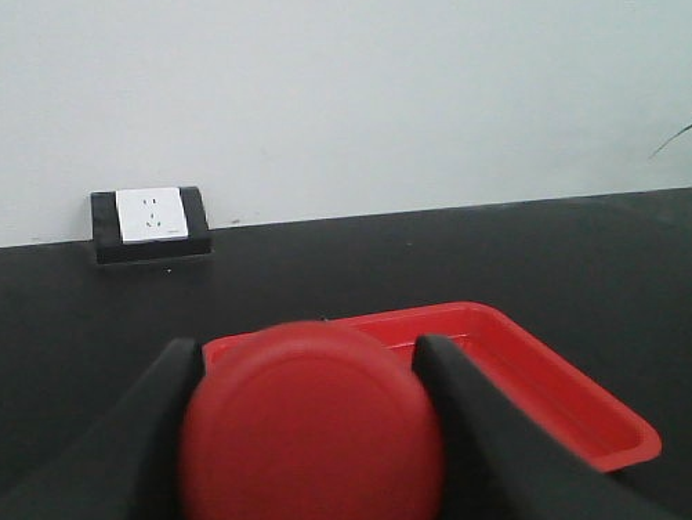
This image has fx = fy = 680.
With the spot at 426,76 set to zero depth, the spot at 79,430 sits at -18.5 in.
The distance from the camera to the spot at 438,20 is 39.8 in.
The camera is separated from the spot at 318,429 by 3.5 in.
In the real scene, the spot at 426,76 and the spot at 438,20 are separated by 3.3 in, point to point.
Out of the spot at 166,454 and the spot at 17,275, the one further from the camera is the spot at 17,275.
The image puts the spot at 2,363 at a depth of 25.7 in.
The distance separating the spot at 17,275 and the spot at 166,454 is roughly 32.2 in.
